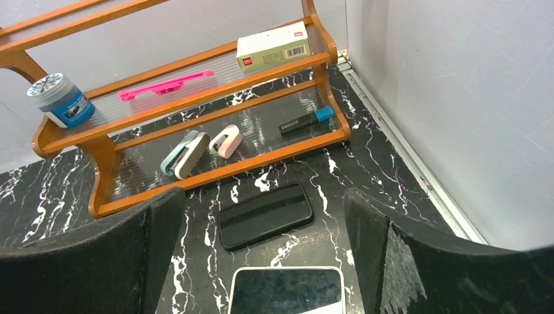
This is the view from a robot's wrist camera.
<question>What's the depth of the phone seen at (x=286, y=291) in this frame?
[1] 0.177 meters
[2] 0.374 meters</question>
<answer>2</answer>
<question>How far off is the phone seen at (x=286, y=291) from the box seen at (x=273, y=44)?
[1] 0.656 meters
[2] 0.351 meters</question>
<answer>2</answer>
<question>Which is the more distant of the box seen at (x=273, y=44) and the spot at (x=394, y=292)?
[1] the spot at (x=394, y=292)
[2] the box seen at (x=273, y=44)</question>
<answer>2</answer>
<question>What depth would a depth sensor at the camera report for the spot at (x=385, y=157)?
[1] 0.475 meters
[2] 0.807 meters</question>
<answer>1</answer>
<question>Which one is closer to the lens, the spot at (x=256, y=28) or the spot at (x=327, y=279), in this image?
[1] the spot at (x=327, y=279)
[2] the spot at (x=256, y=28)</question>
<answer>1</answer>
<question>is the spot at (x=254, y=296) behind the spot at (x=48, y=108) depth-wise
[1] Yes
[2] No</question>
<answer>2</answer>
